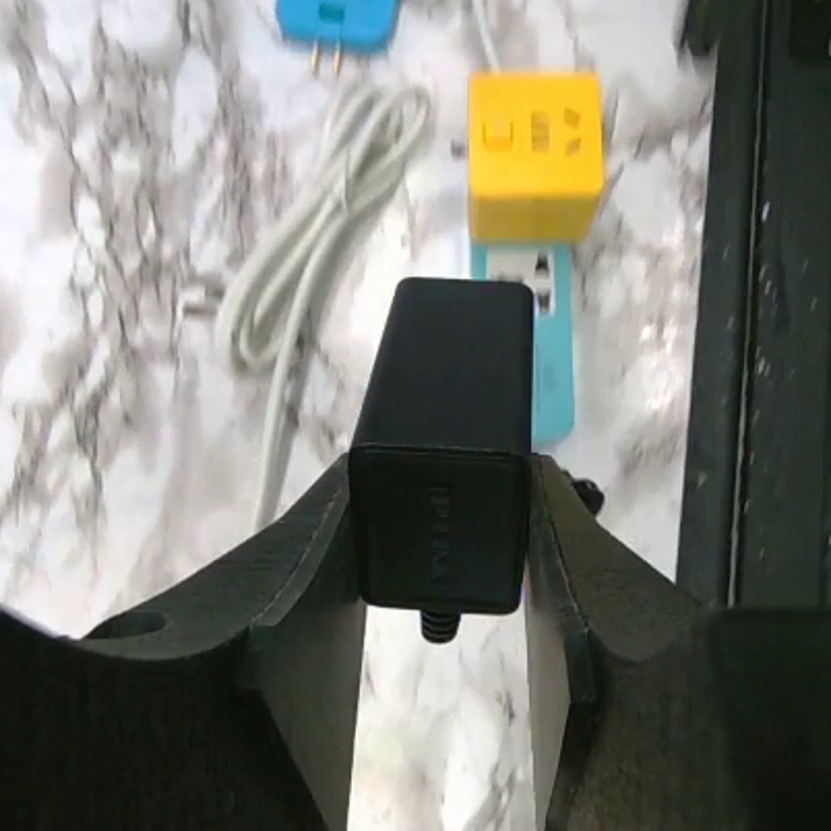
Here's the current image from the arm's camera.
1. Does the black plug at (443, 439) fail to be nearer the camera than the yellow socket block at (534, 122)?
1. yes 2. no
2
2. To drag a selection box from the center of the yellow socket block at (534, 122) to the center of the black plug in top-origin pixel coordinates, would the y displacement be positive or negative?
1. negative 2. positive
2
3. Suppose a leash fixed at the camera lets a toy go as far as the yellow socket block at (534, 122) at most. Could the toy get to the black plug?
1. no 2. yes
2
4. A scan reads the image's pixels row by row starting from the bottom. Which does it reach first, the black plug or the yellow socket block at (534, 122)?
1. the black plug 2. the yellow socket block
1
